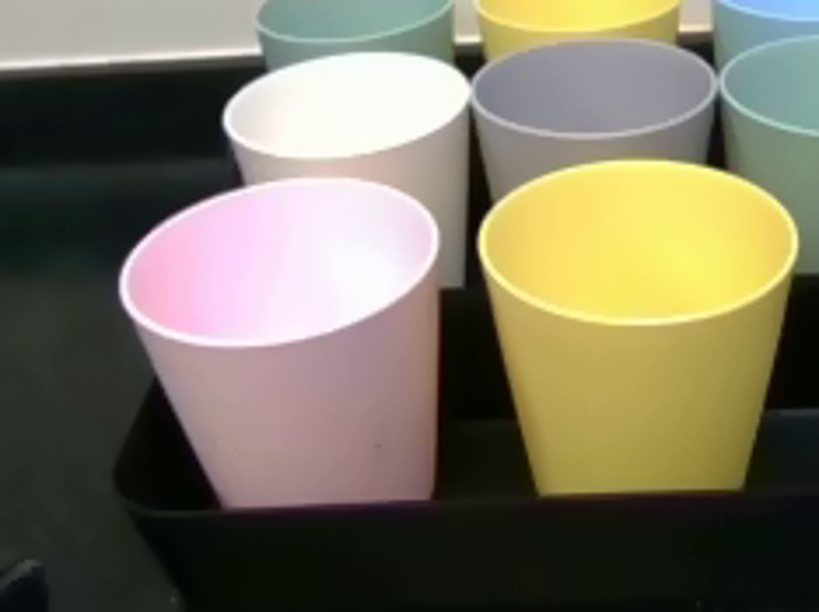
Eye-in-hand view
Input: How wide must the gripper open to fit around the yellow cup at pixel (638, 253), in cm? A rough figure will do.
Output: 6
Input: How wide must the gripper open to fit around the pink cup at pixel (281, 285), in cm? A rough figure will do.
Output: 7
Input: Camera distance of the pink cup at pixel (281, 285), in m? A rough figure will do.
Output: 0.29
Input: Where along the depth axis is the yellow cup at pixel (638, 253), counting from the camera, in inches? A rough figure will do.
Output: 12
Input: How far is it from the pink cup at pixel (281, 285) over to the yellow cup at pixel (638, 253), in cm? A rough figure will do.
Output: 9
